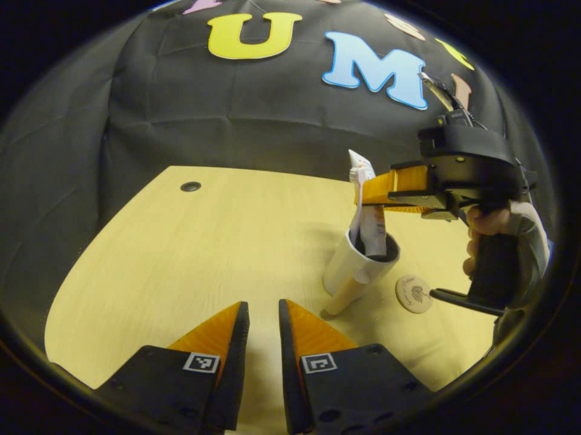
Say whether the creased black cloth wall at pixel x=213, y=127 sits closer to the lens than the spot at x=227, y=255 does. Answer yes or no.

No.

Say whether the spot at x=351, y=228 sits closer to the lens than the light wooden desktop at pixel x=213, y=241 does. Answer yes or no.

Yes.

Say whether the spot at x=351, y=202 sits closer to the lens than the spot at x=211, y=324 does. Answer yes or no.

No.

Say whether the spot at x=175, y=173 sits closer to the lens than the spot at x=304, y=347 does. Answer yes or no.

No.

